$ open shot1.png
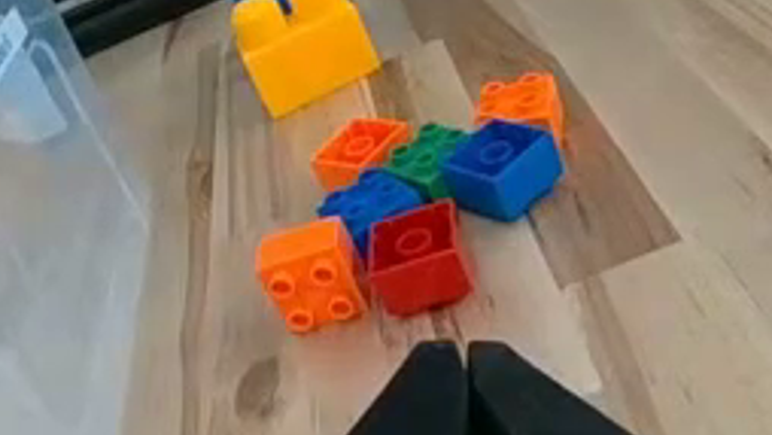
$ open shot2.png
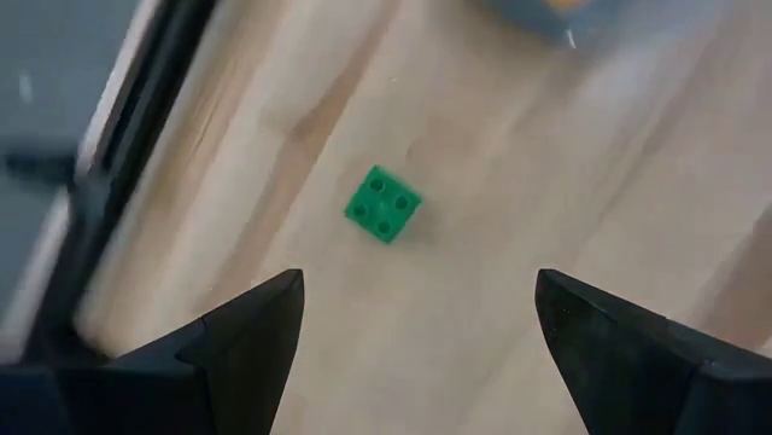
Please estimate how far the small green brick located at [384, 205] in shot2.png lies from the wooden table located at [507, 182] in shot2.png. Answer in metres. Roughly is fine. 0.07 m
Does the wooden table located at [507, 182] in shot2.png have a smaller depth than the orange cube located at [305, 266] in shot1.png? Yes
